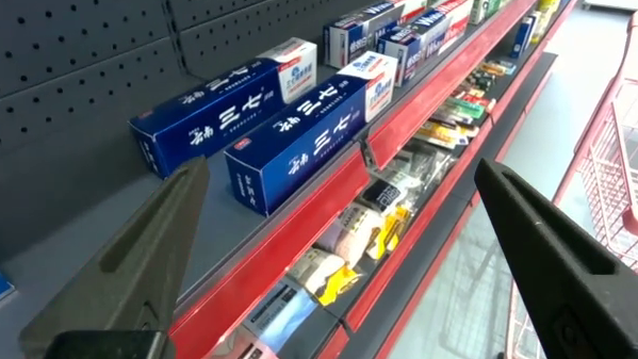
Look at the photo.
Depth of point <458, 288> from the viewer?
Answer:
1247 millimetres
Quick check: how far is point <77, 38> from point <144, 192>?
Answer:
232 millimetres
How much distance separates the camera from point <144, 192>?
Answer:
335 millimetres
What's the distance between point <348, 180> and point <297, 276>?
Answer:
385 millimetres
